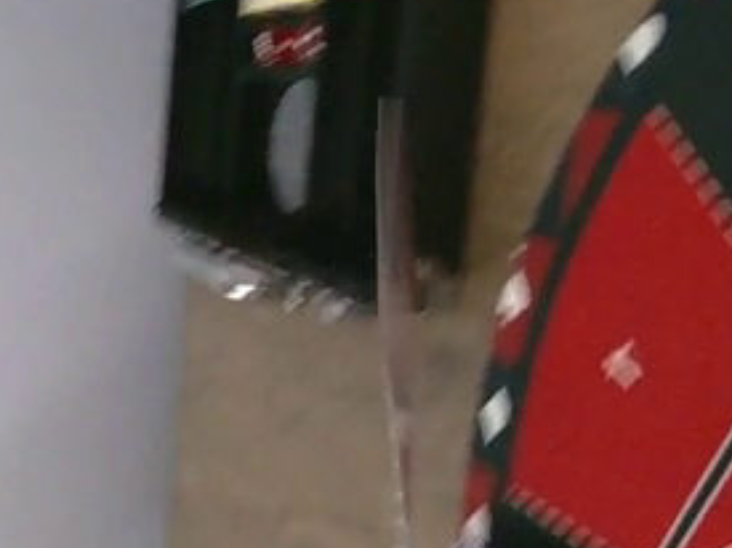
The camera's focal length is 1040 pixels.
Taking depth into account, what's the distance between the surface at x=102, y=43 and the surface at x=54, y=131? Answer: 6.7 cm
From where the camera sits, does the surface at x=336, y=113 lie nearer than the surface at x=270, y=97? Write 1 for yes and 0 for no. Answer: 1
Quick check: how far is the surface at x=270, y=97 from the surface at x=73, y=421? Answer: 31.8 cm
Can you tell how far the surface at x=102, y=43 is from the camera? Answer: 69.9 cm
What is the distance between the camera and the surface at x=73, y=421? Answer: 72.8 cm
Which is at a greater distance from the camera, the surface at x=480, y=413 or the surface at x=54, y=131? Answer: the surface at x=54, y=131
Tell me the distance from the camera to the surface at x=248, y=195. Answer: 53.2 cm
